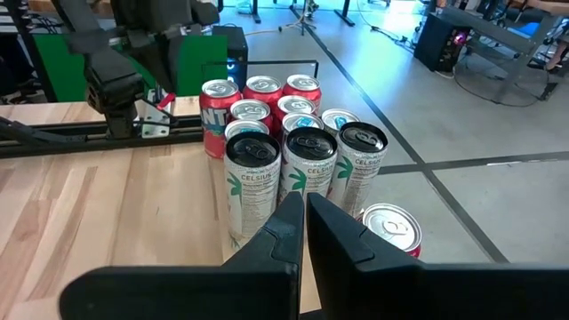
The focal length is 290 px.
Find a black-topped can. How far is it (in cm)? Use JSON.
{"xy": [311, 145], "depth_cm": 30.0}
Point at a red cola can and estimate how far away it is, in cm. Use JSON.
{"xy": [250, 109], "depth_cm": 39.8}
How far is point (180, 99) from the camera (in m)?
0.719
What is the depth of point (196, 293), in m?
0.034
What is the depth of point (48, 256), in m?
0.389
